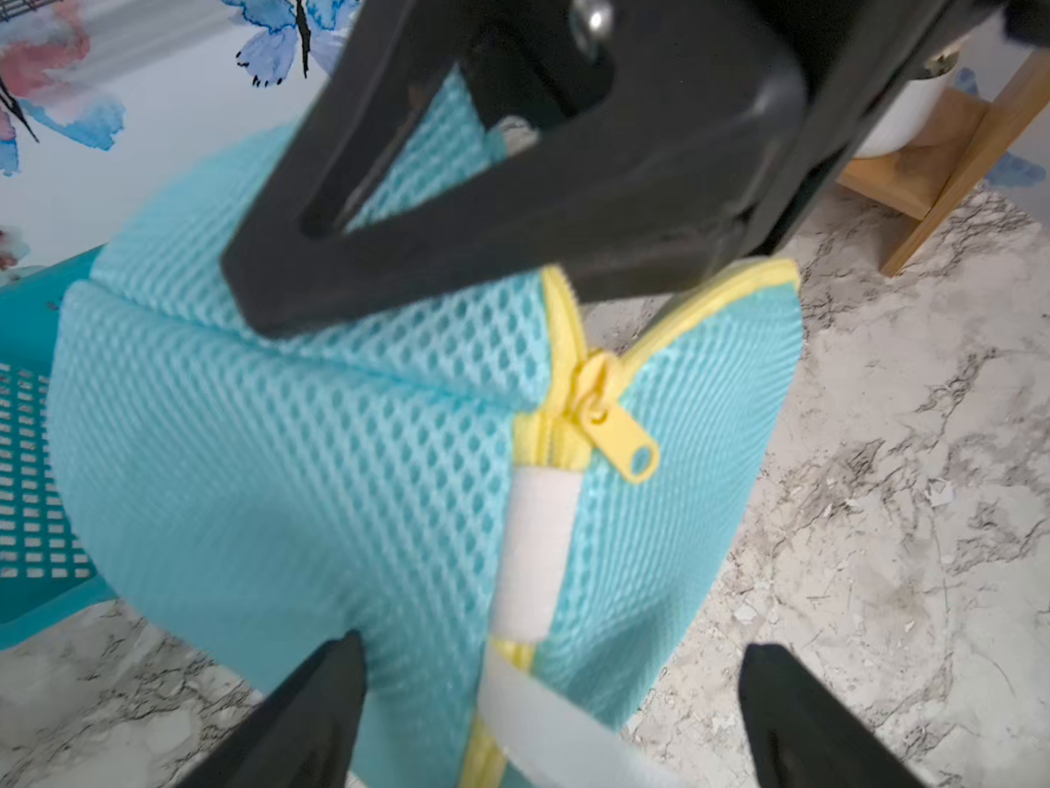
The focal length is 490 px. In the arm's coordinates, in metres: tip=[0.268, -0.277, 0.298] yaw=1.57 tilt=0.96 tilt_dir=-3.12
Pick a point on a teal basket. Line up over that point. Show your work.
Teal basket: pixel (24, 577)
Spot straight below the gripper: (550, 665)
Gap right in the picture ~ -0.344 m
Gap up in the picture ~ 0.050 m
Picture right, in the arm's axes = (cos(yaw), sin(yaw)) = (cos(1.57), sin(1.57)) = (0.001, 1.000)
Picture up, in the arm's axes = (-sin(yaw), cos(yaw)) = (-1.000, 0.001)
Move = gap right * picture right + gap up * picture up = -0.344 * (0.001, 1.000) + 0.050 * (-1.000, 0.001) = (-0.050, -0.344) m
Target = tip + move = (0.268, -0.277) + (-0.050, -0.344) = (0.218, -0.621) m
Distance to move = sqrt((-0.050)**2 + (-0.344)**2) = 0.348 m
Lined up to begin with (within 0.02 m)? 0.348 >= 0.02, so no
